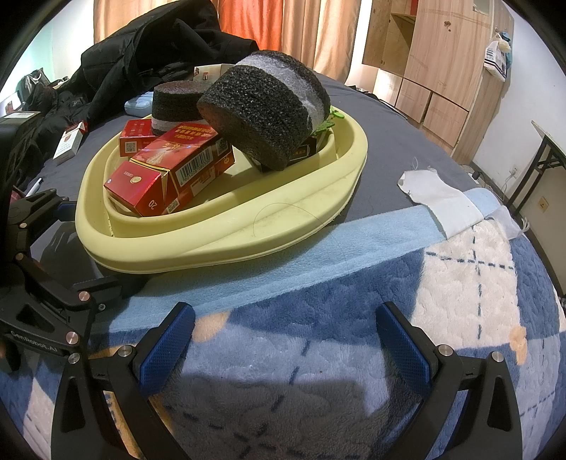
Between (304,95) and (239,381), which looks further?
(304,95)

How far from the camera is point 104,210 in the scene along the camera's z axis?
0.126 meters

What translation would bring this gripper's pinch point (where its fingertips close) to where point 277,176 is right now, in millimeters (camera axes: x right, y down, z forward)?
(-6, -75, 0)

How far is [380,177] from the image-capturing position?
0.173 metres

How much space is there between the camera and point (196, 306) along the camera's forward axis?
103 mm

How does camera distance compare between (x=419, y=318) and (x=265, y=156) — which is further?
(x=265, y=156)

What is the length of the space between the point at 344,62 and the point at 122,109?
204.1 cm

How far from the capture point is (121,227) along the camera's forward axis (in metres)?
0.109

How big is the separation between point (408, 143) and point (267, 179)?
0.706 feet

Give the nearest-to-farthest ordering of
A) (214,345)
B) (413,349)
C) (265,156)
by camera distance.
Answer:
(413,349) → (214,345) → (265,156)

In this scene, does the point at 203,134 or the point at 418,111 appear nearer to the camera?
the point at 203,134

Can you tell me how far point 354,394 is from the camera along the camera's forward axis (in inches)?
2.99

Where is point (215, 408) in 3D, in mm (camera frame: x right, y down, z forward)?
(-31, 74, 69)

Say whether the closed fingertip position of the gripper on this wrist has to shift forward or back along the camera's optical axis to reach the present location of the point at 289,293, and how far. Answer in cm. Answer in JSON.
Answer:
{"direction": "back", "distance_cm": 2.1}

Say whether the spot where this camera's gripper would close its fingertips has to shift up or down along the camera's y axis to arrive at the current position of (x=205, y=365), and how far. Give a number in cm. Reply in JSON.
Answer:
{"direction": "down", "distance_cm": 2.2}

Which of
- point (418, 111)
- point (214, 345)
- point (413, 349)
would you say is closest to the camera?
point (413, 349)

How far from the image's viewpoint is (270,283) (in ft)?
0.364

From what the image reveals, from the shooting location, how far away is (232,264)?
11.8 cm

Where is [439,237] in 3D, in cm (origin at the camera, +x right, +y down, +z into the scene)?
(10.8, -0.1, 12.5)

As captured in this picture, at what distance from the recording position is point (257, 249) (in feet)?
0.316

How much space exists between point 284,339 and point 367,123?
28.2 cm

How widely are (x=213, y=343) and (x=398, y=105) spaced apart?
215.0cm

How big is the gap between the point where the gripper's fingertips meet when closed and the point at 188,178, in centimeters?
10.1

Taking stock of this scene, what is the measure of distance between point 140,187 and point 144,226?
2.4cm

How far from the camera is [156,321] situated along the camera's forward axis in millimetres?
96

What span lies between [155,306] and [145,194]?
64 mm

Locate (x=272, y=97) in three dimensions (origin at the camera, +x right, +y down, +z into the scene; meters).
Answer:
(-0.007, -0.074, 0.096)
